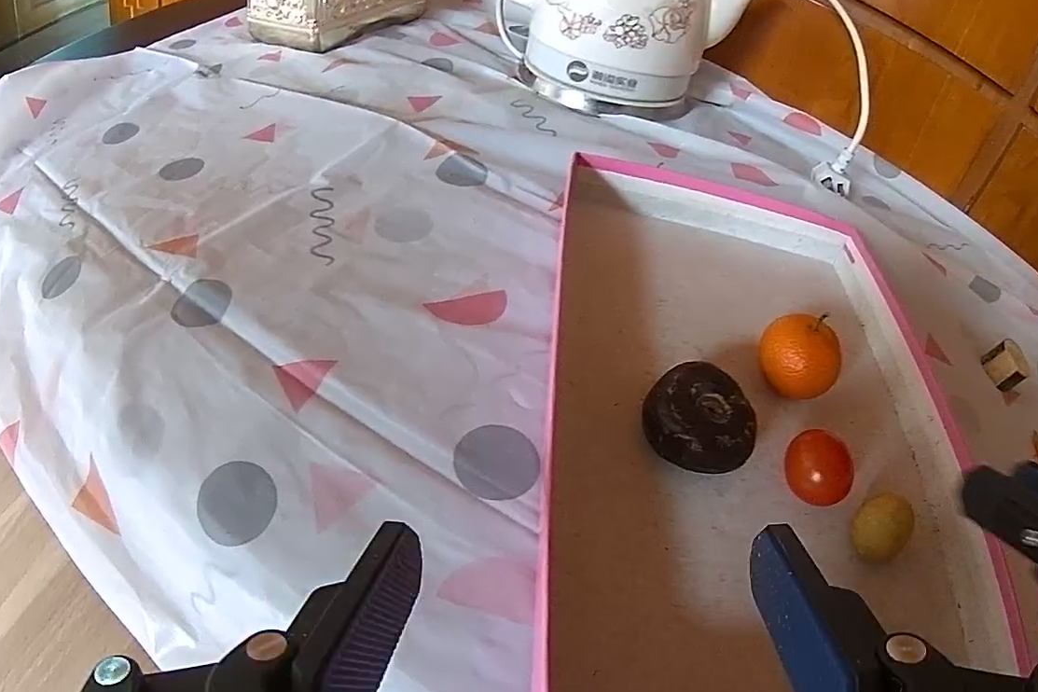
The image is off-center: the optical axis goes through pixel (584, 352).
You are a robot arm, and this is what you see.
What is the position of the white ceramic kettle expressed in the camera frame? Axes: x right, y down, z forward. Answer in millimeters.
[29, -275, 364]
